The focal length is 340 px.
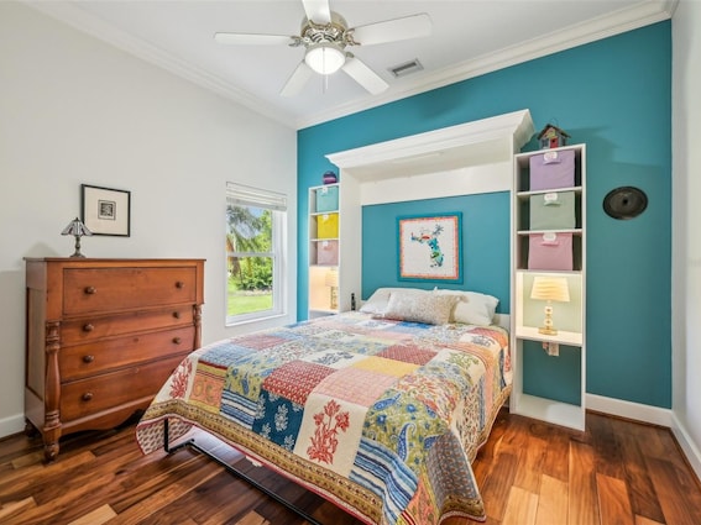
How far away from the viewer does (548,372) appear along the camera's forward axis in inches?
110

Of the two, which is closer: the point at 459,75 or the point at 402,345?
the point at 402,345

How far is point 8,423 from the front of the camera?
6.83 feet

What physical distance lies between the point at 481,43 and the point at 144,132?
2899mm

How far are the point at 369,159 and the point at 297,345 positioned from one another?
6.64ft

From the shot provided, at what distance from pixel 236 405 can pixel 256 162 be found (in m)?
2.82

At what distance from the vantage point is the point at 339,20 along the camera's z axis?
1869mm

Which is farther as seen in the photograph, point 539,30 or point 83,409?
point 539,30

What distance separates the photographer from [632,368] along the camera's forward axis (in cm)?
251

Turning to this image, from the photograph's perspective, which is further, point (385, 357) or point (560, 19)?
point (560, 19)

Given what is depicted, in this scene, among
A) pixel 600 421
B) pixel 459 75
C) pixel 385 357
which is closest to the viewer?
pixel 385 357

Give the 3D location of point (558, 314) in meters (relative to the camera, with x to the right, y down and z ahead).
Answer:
(1.65, 0.42, 2.77)

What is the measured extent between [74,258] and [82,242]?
22.0 inches

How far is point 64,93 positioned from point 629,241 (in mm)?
4180

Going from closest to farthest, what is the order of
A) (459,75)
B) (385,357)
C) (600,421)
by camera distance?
(385,357) < (600,421) < (459,75)

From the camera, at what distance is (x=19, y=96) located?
6.86 ft

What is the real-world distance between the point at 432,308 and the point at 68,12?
135 inches

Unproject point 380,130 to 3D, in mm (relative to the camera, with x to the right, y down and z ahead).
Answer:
(310, -1424, 3633)

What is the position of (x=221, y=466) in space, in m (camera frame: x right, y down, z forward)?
(-0.73, 1.15, 1.85)

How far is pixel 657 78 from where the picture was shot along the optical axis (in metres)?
2.44

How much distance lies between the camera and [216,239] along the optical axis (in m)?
3.33

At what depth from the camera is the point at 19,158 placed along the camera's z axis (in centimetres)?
209

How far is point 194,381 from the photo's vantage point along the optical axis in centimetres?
185
